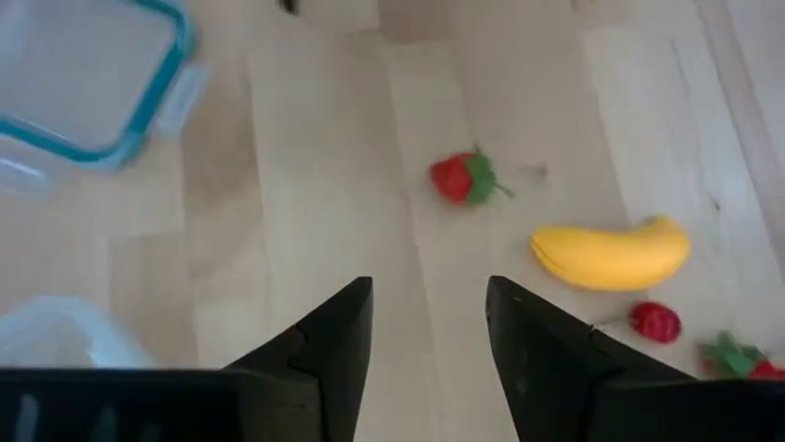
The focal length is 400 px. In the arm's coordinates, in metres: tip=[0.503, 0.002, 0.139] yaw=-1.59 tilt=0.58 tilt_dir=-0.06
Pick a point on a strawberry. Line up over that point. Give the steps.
Strawberry: pixel (461, 173)
Where the gripper would land: (408, 307)
Error right in the image: about 0.031 m
Error up in the image: about 0.076 m
Image right, in the arm's axes = (cos(yaw), sin(yaw)) = (cos(-1.59), sin(-1.59)) = (-0.019, -1.000)
Image up, in the arm's axes = (-sin(yaw), cos(yaw)) = (1.000, -0.019)
Move = error right * image right + error up * image up = 0.031 * (-0.019, -1.000) + 0.076 * (1.000, -0.019) = (0.075, -0.032) m
New position = tip + move = (0.503, 0.002) + (0.075, -0.032) = (0.578, -0.030) m
Length of the move = sqrt(0.075^2 + (-0.032)^2) = 0.082 m
Already lined up (within 0.02 m)? 0.082 >= 0.02, so no
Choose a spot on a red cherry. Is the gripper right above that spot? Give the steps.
Red cherry: pixel (655, 321)
Where the gripper would land: (408, 307)
Error right in the image: about 0.146 m
Error up in the image: about -0.009 m
Image right, in the arm's axes = (cos(yaw), sin(yaw)) = (cos(-1.59), sin(-1.59)) = (-0.019, -1.000)
Image up, in the arm's axes = (-sin(yaw), cos(yaw)) = (1.000, -0.019)
Move = error right * image right + error up * image up = 0.146 * (-0.019, -1.000) + (-0.009) * (1.000, -0.019) = (-0.012, -0.146) m
New position = tip + move = (0.503, 0.002) + (-0.012, -0.146) = (0.491, -0.144) m
Length of the move = sqrt((-0.012)^2 + (-0.146)^2) = 0.146 m
Lined up (within 0.02 m)? 0.146 >= 0.02, so no
